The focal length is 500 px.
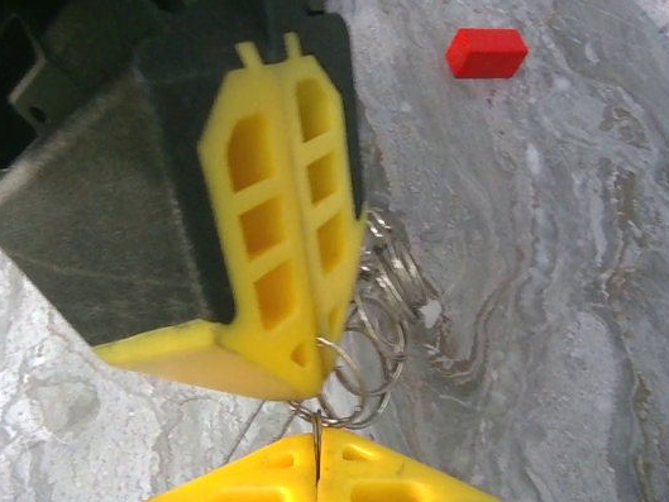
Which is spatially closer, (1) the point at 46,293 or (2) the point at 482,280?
(1) the point at 46,293

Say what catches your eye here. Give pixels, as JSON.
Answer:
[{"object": "keyring", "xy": [376, 315]}]

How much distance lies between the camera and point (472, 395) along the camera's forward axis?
303 mm

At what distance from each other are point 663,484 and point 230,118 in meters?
0.358

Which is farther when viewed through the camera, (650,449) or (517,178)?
(517,178)

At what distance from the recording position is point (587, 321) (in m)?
0.350

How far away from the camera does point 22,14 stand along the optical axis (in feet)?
0.211

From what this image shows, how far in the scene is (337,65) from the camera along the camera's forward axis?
92mm

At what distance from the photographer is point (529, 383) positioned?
31.6cm

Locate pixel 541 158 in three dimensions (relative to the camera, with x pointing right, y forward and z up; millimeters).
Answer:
(172, 421, 77)

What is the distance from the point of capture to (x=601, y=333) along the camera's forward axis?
1.142 ft

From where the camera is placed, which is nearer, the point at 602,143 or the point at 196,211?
the point at 196,211

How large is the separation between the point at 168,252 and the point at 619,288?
1.266 feet

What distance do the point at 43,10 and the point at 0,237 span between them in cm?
4.0

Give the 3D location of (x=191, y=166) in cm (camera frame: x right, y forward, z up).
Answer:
(-1.8, 6.1, 1.0)

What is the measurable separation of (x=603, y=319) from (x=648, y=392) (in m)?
0.054

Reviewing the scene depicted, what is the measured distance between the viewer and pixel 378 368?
29.7 centimetres

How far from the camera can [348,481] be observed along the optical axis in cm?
7.1
